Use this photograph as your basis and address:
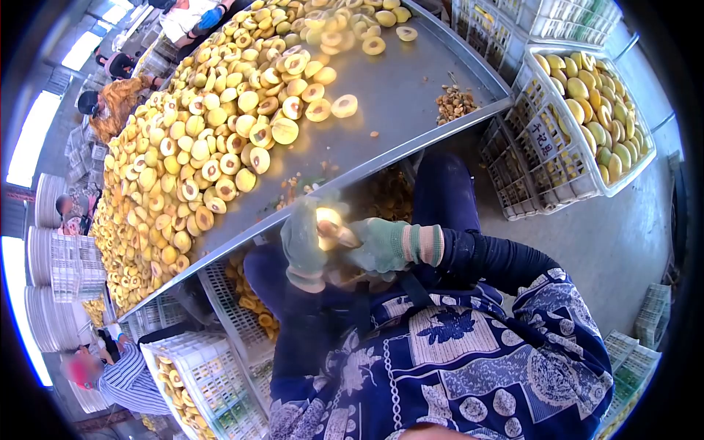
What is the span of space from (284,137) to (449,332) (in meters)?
0.498

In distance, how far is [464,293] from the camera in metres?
0.381

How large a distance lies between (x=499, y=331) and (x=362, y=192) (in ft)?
1.892

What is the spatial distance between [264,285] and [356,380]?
0.991 ft

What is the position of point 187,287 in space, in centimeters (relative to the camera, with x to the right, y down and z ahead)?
(-77.4, 33.9, 86.7)

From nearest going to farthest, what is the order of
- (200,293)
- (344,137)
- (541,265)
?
1. (541,265)
2. (344,137)
3. (200,293)

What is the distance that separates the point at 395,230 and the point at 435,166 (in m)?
0.223

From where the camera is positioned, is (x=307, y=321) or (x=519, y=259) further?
(x=307, y=321)

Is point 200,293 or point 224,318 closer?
point 224,318

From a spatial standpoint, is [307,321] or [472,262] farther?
[307,321]

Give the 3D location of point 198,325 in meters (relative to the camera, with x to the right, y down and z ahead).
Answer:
(-0.838, 0.613, 0.974)

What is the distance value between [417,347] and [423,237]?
139 mm

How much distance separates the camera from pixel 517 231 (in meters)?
0.697

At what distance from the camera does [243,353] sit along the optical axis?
66.7 centimetres

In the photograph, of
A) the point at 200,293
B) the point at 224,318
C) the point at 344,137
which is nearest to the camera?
the point at 344,137

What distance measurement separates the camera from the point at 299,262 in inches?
11.55

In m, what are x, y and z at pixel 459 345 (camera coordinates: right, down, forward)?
(0.129, 0.144, 0.200)

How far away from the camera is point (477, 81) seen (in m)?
0.410

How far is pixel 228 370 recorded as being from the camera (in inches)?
23.62

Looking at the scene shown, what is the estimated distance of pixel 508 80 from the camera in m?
0.409

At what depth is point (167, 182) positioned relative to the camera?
0.531 metres

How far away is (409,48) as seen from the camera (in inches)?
18.35

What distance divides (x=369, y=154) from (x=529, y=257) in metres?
0.366
